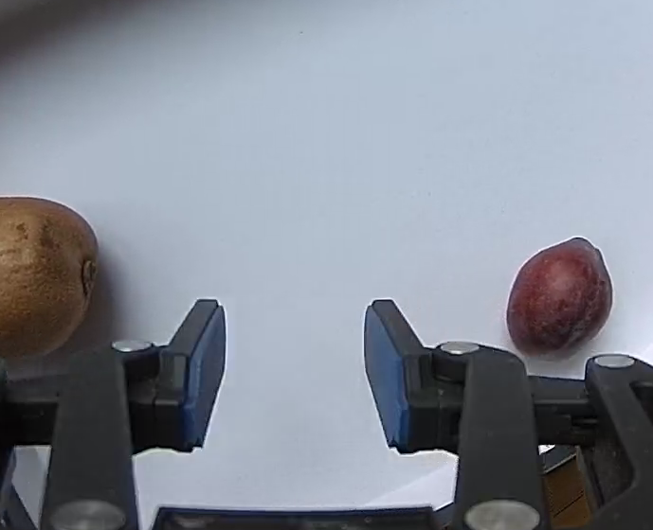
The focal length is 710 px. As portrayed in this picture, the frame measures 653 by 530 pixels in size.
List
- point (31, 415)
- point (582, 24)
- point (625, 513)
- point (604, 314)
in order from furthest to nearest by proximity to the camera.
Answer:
point (582, 24) > point (604, 314) > point (31, 415) > point (625, 513)

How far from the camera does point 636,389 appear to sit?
0.086 meters

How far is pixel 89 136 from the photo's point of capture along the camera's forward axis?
0.725 feet

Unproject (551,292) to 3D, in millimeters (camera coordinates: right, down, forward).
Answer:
(70, 10, 214)

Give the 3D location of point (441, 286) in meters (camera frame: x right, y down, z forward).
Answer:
(0.038, 0.008, 0.235)

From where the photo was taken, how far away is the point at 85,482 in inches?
2.55

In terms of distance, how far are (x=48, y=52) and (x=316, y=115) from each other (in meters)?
0.094

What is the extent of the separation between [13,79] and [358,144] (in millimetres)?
120

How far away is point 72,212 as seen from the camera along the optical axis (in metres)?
0.203

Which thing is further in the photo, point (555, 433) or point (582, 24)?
point (582, 24)

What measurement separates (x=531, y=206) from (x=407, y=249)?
4.6 centimetres

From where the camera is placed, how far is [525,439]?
7.5 centimetres

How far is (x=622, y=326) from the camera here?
0.796 feet

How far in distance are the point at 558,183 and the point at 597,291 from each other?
4.4cm

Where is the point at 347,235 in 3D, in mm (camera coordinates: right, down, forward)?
(7, -10, 231)

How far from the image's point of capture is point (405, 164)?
0.232 meters

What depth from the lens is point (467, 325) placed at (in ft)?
0.775

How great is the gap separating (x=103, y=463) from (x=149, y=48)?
0.598 feet

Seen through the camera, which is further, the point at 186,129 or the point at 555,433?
the point at 186,129

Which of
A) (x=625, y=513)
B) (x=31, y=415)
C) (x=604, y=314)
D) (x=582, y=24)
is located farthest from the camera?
(x=582, y=24)

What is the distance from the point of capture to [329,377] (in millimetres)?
232
